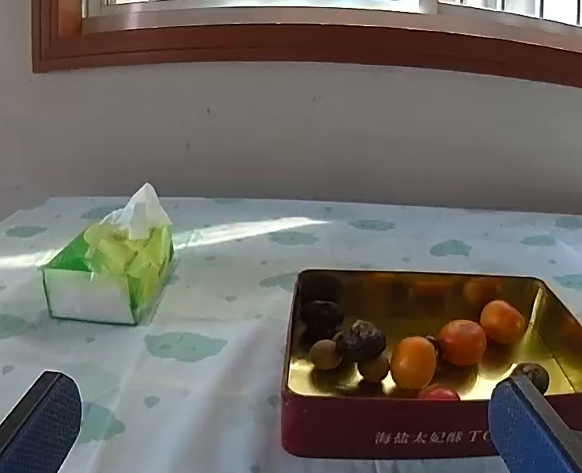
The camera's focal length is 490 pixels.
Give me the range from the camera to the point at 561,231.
About 680 millimeters.
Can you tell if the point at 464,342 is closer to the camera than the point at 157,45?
Yes.
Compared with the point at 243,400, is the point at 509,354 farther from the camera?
Yes.
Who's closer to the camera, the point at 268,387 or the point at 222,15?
The point at 268,387.
